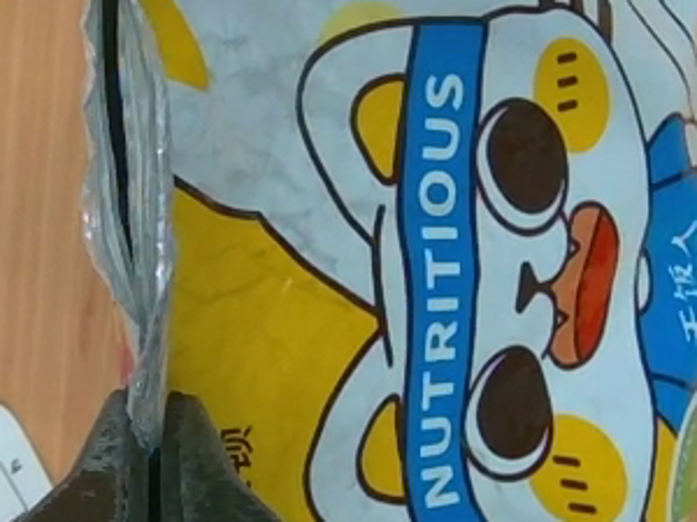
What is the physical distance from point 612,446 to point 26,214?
310mm

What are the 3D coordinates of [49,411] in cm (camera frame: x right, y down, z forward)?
(-13.6, 6.9, 44.2)

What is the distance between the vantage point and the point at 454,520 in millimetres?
184

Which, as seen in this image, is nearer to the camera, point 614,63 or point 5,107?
point 614,63

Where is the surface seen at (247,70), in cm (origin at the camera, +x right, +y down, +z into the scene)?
(-1.6, -3.0, 15.8)

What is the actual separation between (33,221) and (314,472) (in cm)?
31.7

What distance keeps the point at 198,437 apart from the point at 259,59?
0.07m

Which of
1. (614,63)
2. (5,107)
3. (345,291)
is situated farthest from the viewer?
(5,107)

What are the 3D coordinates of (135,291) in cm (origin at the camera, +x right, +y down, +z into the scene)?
(-2.8, 0.4, 12.8)

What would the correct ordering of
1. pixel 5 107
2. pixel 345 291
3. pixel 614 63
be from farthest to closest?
pixel 5 107, pixel 614 63, pixel 345 291

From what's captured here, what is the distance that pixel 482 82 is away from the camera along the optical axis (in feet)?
0.64

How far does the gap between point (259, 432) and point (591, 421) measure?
8.3 cm

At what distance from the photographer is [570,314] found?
21.0 cm

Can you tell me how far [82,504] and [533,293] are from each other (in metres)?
0.12

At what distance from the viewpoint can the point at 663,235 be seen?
234 millimetres

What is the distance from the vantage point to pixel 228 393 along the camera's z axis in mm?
152

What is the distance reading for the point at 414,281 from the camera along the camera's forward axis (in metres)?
0.18

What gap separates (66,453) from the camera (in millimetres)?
439

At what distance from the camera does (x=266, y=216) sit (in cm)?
15.8

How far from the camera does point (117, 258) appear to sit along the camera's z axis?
0.424 feet

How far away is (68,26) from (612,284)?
11.94 inches

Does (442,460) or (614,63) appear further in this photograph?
(614,63)
